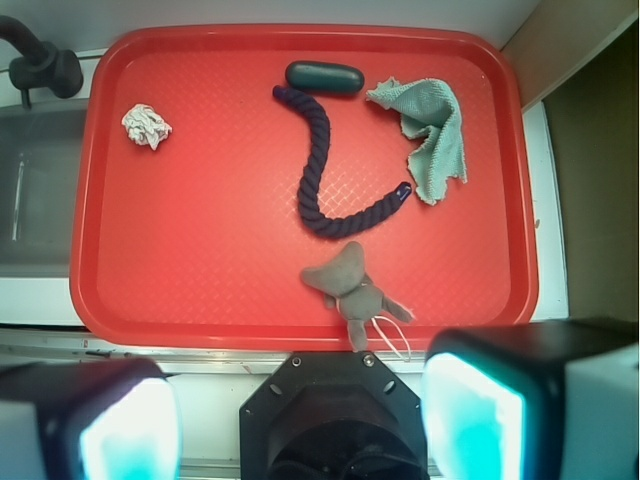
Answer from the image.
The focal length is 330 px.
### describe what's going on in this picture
a wrist or gripper camera is looking down at a tray with a handful of small things spread out on it, including a soft toy, a rope, a cloth, a crumpled ball and a dark rounded object. part of a sink and tap shows on the left, and the gripper's glowing fingers are at the bottom.

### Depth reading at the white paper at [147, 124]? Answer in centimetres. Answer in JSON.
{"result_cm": 28.3}

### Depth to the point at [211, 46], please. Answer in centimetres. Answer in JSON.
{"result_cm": 31.4}

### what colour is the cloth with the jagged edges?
pale green, a bit teal

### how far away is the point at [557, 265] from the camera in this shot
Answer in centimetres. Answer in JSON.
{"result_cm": 30.4}

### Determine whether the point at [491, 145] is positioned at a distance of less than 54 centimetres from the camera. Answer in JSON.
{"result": true}

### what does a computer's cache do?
it keeps often-used data close at hand so the computer can get to it faster.

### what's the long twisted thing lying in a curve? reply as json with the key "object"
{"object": "rope"}

